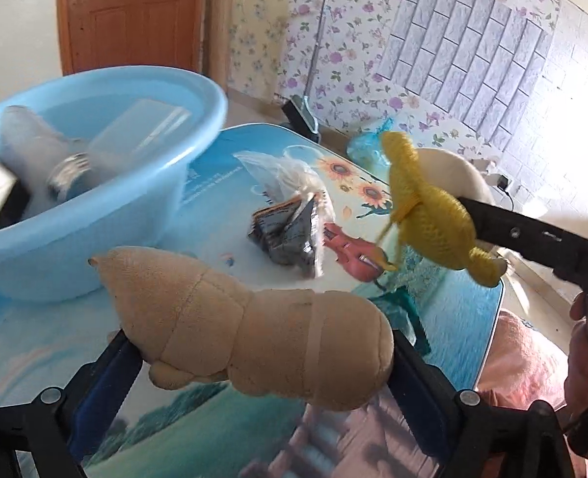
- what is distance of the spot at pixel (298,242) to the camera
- 19.5 centimetres
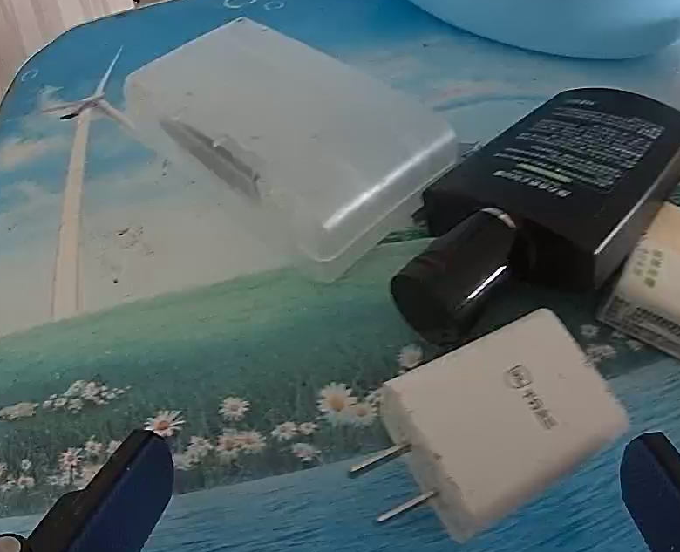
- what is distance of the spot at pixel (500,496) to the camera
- 9.7 centimetres
